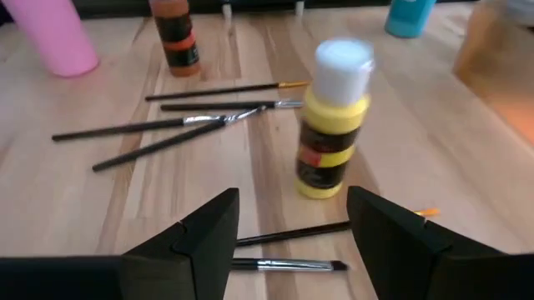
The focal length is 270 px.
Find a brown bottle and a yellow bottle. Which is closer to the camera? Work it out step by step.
Brown bottle: pixel (173, 40), depth ≈ 25.8 cm
Yellow bottle: pixel (336, 97), depth ≈ 12.7 cm
Comparison: 12.7 < 25.8
Closer to the camera: yellow bottle
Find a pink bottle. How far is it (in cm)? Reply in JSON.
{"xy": [47, 19], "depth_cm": 24.7}
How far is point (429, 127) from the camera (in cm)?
23.6
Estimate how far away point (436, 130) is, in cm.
23.5
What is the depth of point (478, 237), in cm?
16.8
